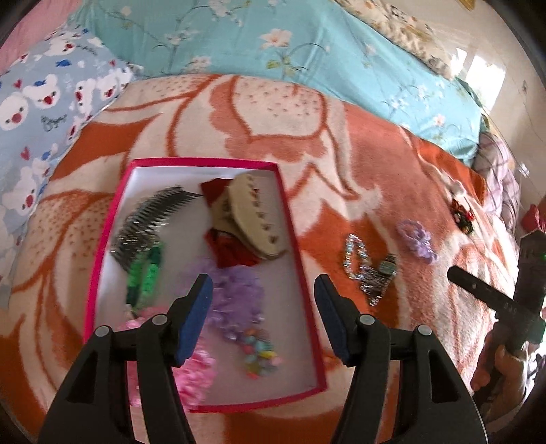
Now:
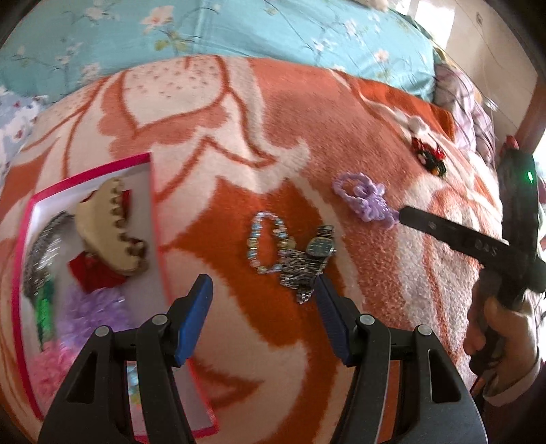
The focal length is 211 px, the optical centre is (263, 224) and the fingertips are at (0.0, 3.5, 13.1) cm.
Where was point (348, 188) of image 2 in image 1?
[408, 230]
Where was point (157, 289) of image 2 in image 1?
[287, 275]
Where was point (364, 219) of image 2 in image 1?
[416, 254]
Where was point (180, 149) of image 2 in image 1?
[292, 167]
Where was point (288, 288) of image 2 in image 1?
[364, 292]
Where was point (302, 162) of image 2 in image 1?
[376, 203]
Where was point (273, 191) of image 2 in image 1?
[357, 220]
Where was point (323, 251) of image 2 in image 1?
[389, 271]
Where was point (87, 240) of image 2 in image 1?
[237, 222]
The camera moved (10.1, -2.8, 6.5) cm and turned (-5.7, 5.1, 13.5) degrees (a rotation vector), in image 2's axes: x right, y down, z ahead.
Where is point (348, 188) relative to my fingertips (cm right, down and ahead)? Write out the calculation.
Same point in image 1: (408, 230)
Lens distortion: too large to triangulate
Depth by eye ~ 25.3 cm
Right of the camera ~ 10.9 cm
Down from the camera ~ -4.6 cm
From the fingertips = (right, down, depth) - fingertips = (10.9, -4.6, 25.3) - (0.0, 3.5, 13.1) = (10.9, -8.1, 12.2) cm
Would closing now pinch that exact spot? no
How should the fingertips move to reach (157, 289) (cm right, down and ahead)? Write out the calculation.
Same point in image 1: (287, 275)
Lens distortion: too large to triangulate
Depth by eye ~ 15.3 cm
Right of the camera ~ -8.8 cm
Down from the camera ~ 5.4 cm
From the fingertips = (right, down, depth) - fingertips = (-8.8, 5.4, 15.3) - (0.0, 3.5, 13.1) = (-8.8, 1.9, 2.2) cm
Would closing now pinch that exact spot? no
